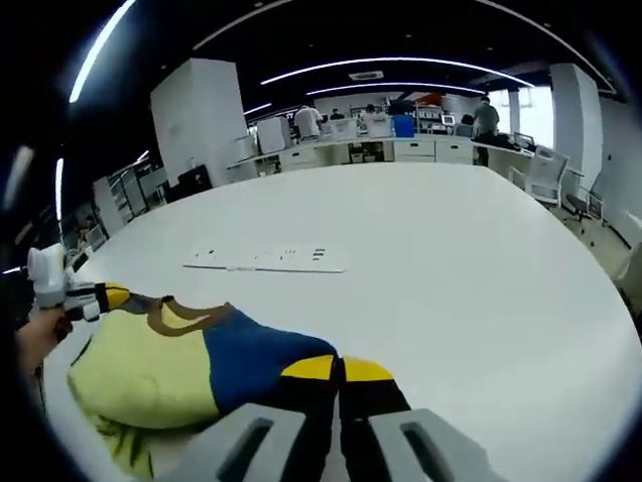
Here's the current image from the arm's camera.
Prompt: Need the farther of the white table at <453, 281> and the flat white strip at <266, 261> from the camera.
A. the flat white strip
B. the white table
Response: A. the flat white strip

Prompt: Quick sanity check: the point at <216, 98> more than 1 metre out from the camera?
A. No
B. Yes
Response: B. Yes

